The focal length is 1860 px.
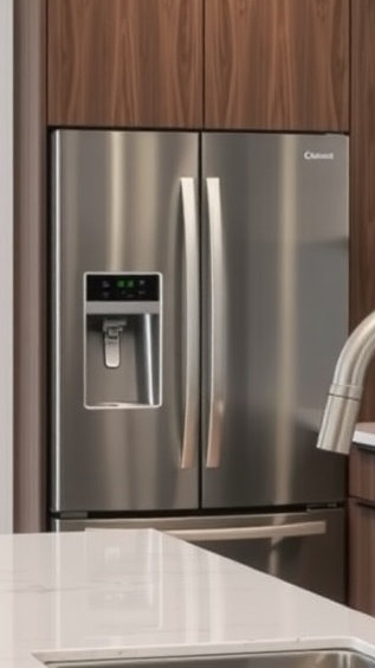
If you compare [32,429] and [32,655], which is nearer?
[32,655]

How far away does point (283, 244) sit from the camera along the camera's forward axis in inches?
216

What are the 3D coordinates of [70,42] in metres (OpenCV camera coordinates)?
(-0.34, -0.84, 5.32)

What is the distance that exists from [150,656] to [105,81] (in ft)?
10.2

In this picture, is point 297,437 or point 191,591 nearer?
point 191,591

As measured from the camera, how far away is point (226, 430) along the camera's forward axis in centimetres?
544

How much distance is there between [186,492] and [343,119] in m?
1.22

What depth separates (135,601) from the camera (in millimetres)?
2835

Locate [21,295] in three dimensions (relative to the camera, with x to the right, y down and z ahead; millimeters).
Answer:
(-497, -116, 5589)

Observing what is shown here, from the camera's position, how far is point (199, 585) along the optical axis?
298 centimetres

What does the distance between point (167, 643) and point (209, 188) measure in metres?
3.01

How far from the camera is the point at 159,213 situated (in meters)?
5.34

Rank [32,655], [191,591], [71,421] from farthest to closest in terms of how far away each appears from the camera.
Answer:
[71,421] → [191,591] → [32,655]

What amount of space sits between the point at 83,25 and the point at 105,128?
30 centimetres

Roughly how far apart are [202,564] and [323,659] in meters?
0.73

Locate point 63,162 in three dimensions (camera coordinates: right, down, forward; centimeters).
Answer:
(-35, -49, 529)

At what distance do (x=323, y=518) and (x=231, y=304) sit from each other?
705 mm

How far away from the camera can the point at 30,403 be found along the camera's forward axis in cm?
547

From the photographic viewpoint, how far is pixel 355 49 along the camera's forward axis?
18.4ft

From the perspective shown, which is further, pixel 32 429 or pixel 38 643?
pixel 32 429

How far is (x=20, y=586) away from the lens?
298 centimetres

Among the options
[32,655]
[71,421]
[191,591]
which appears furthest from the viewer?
[71,421]

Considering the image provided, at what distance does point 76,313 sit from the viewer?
17.5 feet
